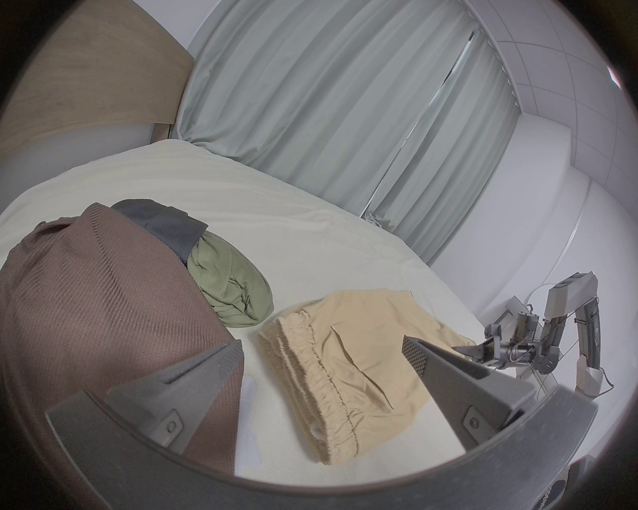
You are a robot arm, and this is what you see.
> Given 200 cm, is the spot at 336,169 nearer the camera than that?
Yes
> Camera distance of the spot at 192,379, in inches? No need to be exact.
2 in
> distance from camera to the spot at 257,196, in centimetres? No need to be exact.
55 cm
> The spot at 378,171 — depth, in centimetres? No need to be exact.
118 cm
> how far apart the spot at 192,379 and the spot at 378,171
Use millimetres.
1415 mm
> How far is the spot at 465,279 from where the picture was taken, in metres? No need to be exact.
1.63 m
